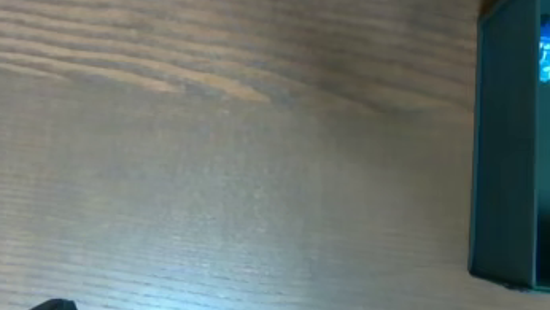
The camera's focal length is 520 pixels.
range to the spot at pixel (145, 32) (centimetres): 36
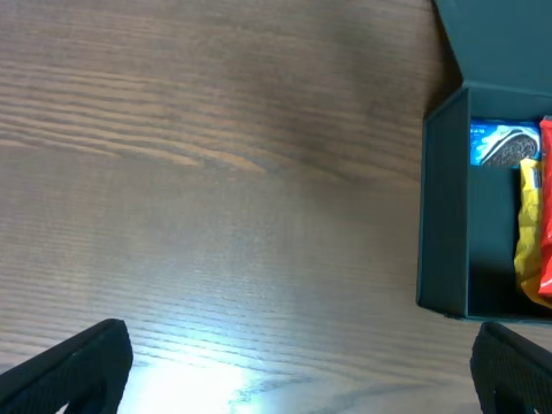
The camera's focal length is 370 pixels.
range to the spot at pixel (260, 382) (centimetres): 33
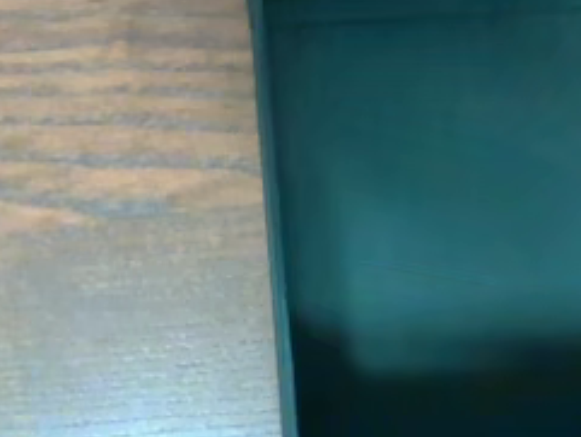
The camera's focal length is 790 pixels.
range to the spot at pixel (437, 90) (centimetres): 31
